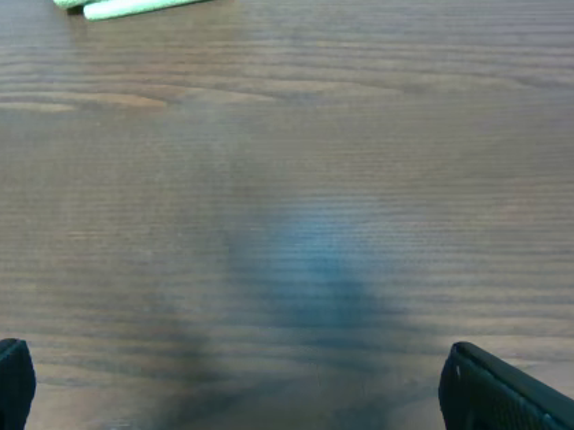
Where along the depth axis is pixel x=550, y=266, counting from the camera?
The depth is 244 mm.
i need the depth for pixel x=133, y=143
Around 272 mm.
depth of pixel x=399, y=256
The depth is 241 mm.
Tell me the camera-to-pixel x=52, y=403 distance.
184 mm, roughly.
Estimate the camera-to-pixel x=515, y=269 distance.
It's about 242 mm away.
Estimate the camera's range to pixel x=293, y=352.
Maybe 207 mm.
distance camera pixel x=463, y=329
Roughly 221 mm from the viewpoint.
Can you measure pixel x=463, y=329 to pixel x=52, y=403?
190 mm or so.
